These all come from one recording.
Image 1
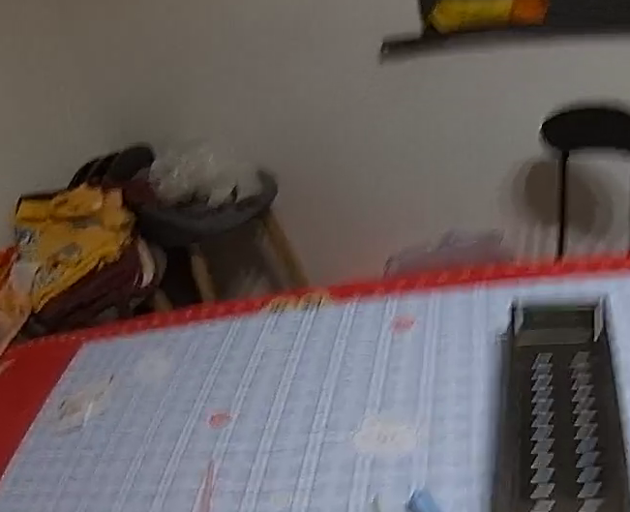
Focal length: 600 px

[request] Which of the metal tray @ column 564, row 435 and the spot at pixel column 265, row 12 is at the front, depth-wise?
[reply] metal tray @ column 564, row 435
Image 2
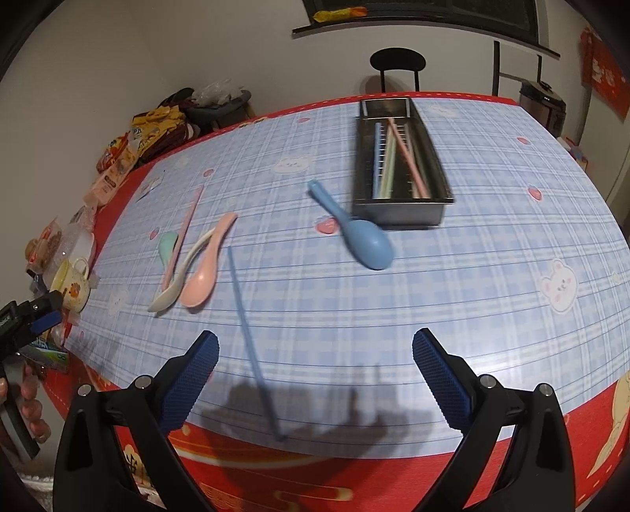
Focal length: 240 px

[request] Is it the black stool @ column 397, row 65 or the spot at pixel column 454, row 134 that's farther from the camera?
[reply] black stool @ column 397, row 65
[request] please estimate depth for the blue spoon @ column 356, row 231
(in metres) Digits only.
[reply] 0.24
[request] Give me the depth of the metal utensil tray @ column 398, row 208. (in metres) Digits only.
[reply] 0.22
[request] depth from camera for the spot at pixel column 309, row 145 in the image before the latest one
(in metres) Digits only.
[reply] 1.46
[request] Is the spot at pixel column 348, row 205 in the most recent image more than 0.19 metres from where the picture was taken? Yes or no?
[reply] yes
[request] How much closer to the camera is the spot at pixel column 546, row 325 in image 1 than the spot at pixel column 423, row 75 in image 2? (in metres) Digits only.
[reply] 0.32
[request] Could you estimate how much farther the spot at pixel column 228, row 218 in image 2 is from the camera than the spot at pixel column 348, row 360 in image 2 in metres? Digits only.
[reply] 0.12
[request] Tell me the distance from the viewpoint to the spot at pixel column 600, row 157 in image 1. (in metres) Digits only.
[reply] 1.29
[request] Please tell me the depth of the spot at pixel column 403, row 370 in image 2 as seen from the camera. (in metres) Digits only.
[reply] 0.17
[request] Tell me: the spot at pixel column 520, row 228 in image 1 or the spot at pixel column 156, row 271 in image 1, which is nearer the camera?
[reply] spot at pixel column 156, row 271 in image 1
